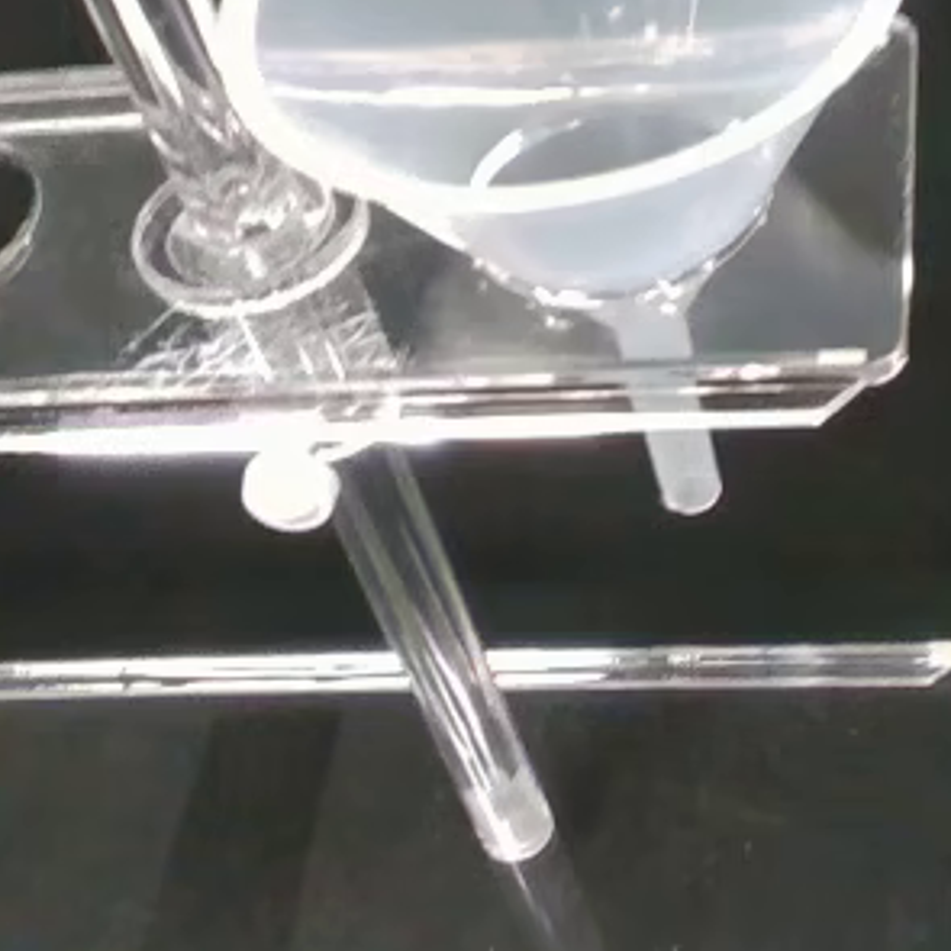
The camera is 36.7 cm above the table.
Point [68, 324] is 18.4 cm above the table.
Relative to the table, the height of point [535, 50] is 19.8 cm.
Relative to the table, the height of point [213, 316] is 18.4 cm.
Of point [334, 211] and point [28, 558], point [334, 211] is higher.
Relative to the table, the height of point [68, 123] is 18.6 cm.
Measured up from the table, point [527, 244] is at 20.4 cm.
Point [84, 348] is 18.4 cm above the table.
